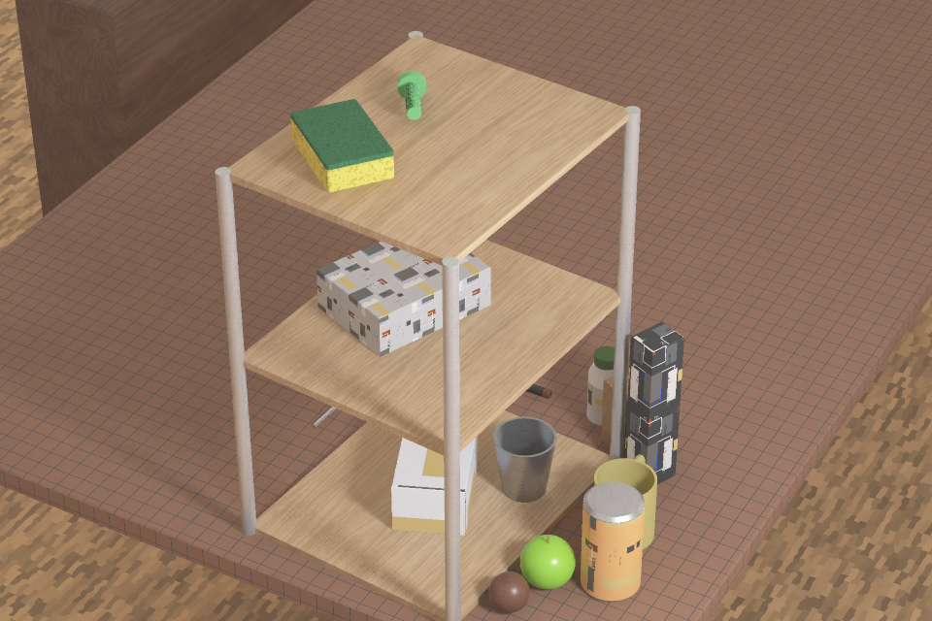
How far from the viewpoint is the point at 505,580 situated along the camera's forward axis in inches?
101.38

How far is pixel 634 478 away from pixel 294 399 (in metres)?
0.45

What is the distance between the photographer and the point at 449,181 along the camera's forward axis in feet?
7.88

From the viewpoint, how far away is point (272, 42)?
359.1 centimetres

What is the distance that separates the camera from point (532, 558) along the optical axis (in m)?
2.60

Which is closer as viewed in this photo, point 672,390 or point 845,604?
point 672,390

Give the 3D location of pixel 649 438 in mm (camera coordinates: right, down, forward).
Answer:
(208, 145, 2714)

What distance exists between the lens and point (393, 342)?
8.406 ft

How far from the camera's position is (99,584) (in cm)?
376.1

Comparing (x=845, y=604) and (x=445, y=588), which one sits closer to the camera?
(x=445, y=588)

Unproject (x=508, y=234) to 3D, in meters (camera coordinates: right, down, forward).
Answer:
(0.056, -0.101, 3.181)

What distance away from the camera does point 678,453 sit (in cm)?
281.4

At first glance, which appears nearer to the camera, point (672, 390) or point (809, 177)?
point (672, 390)

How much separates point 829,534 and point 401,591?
1.40m

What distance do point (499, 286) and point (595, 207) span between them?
0.60 m

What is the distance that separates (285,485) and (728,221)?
0.78m

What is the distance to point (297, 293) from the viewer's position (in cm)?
307.4
